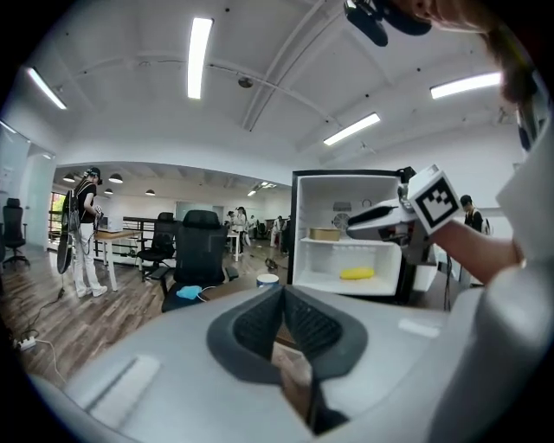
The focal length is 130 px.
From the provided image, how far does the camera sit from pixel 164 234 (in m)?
1.90

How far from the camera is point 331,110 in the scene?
2.07 meters

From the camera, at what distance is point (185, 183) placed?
3936 millimetres

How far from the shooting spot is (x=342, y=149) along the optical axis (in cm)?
324.8

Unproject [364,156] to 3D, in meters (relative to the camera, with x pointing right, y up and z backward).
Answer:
(2.444, 1.853, -3.121)

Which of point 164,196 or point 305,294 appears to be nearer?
point 305,294

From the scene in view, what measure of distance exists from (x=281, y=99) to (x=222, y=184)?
359.6 centimetres

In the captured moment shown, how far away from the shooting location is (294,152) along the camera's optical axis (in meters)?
3.60

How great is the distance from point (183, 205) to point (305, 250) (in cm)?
482.0

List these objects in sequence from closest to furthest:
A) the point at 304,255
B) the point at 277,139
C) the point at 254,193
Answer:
the point at 304,255 → the point at 277,139 → the point at 254,193

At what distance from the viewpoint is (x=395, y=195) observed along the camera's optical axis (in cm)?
38.9

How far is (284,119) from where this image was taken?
8.478ft

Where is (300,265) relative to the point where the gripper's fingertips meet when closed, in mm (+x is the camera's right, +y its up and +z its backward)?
(85, -139, -435)

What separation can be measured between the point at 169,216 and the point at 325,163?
4.45m

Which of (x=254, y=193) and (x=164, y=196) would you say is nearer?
(x=164, y=196)

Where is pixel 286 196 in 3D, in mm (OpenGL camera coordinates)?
(308, 962, -5154)

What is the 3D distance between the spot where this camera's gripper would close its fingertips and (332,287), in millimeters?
437

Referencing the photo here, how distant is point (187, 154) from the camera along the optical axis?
2.22m

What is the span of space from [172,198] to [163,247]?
2.75 metres

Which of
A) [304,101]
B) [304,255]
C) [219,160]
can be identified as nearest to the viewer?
[304,255]

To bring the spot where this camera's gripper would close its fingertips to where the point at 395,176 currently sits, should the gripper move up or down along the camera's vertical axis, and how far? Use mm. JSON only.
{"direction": "up", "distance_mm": 213}

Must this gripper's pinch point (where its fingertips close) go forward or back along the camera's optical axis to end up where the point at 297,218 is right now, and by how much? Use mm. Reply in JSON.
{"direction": "forward", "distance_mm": 360}

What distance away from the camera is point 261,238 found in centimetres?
536.3

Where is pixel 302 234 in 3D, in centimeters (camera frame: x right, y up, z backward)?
(9.9, -5.6, -54.6)

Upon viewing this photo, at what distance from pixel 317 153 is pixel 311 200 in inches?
149.50

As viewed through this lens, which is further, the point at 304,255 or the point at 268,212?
the point at 268,212

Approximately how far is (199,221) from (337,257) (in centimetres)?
119.3
